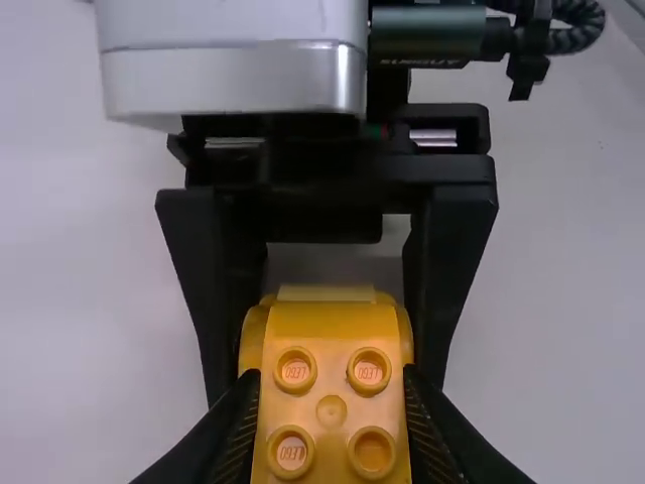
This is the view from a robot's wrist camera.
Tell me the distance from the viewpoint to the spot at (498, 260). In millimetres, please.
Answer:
183
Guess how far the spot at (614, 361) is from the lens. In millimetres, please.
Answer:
154
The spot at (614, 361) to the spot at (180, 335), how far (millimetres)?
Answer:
173
